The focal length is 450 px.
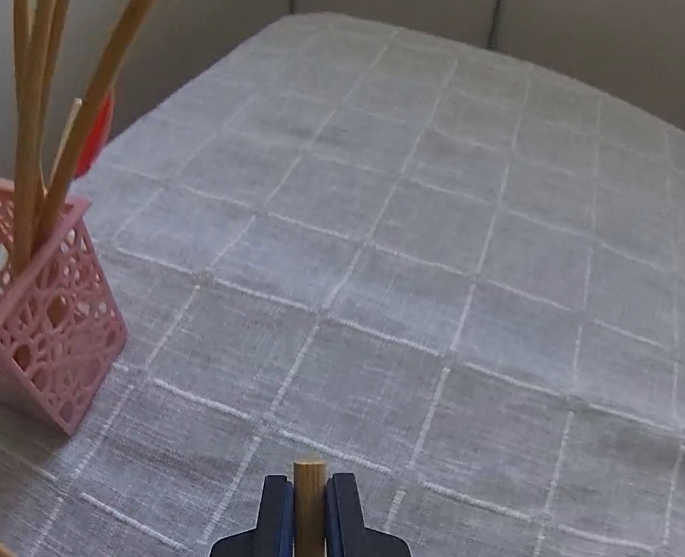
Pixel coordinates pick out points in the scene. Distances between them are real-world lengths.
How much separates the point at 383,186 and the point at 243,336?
0.460ft

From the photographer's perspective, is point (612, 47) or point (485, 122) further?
point (612, 47)

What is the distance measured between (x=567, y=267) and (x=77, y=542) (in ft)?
0.992

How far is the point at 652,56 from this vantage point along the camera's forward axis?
28.04 inches

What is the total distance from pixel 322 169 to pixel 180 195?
9.3cm

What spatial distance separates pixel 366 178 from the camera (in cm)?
32.9

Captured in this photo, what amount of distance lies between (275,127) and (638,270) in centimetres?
27.0

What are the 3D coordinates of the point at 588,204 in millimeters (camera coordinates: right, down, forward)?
(177, -57, 337)

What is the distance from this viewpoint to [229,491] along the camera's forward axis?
19.8 centimetres

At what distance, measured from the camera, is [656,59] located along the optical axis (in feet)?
2.335

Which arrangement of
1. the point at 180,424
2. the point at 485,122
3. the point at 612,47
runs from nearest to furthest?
the point at 180,424, the point at 485,122, the point at 612,47

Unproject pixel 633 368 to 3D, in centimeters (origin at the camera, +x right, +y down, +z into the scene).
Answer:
(16.3, 4.5, 24.9)

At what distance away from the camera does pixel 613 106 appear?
0.430 metres

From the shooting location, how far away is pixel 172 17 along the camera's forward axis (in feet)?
2.128

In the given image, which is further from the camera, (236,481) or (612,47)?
(612,47)

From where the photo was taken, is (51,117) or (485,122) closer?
(485,122)

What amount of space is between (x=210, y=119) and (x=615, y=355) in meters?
0.317

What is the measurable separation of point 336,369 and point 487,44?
0.810 meters

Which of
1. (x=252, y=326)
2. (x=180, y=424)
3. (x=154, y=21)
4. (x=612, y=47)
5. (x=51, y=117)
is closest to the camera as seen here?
(x=180, y=424)

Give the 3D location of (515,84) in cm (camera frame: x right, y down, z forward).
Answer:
(16.6, -18.8, 44.6)

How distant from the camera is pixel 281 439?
8.43 inches

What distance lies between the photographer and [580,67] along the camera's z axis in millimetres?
793

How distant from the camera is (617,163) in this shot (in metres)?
0.374
